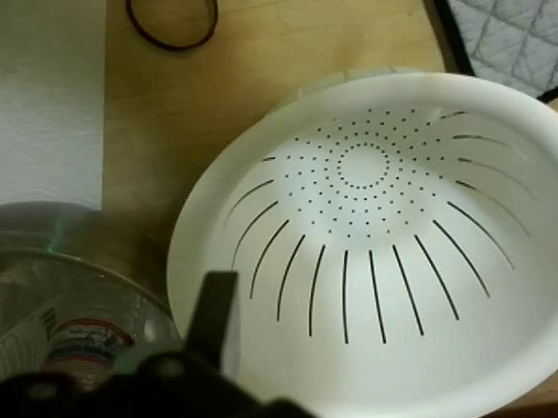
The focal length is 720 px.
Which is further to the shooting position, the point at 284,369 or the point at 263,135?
the point at 284,369

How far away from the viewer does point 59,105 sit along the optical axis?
52.6 cm

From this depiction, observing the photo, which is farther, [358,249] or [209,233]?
[358,249]

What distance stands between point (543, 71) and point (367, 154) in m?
0.139

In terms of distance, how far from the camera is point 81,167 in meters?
0.552

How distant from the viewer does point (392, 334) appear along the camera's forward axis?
53.8cm

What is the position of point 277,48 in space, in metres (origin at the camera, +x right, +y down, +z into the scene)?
(-0.001, -0.113, 0.506)

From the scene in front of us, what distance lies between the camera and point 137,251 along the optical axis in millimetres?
489

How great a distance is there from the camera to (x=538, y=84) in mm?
517

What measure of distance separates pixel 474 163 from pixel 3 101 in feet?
1.133

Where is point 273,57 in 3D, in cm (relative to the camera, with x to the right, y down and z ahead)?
(-0.4, -10.8, 51.0)

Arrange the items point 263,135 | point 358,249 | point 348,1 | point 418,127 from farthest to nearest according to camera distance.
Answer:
point 358,249, point 418,127, point 348,1, point 263,135

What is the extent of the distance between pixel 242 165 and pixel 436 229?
23.4cm

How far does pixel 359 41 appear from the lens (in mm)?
504

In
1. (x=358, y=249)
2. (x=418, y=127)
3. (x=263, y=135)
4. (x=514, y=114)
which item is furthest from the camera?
(x=358, y=249)

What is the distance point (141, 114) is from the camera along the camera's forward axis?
1.745 feet

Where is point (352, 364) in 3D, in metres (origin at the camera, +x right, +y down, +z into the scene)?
(0.054, 0.115, 0.524)

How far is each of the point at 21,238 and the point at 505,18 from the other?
350mm

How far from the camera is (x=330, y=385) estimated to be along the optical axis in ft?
1.675

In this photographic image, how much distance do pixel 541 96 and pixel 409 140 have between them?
100mm

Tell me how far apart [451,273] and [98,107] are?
292 mm

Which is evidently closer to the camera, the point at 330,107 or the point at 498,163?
the point at 330,107

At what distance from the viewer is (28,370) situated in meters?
0.542
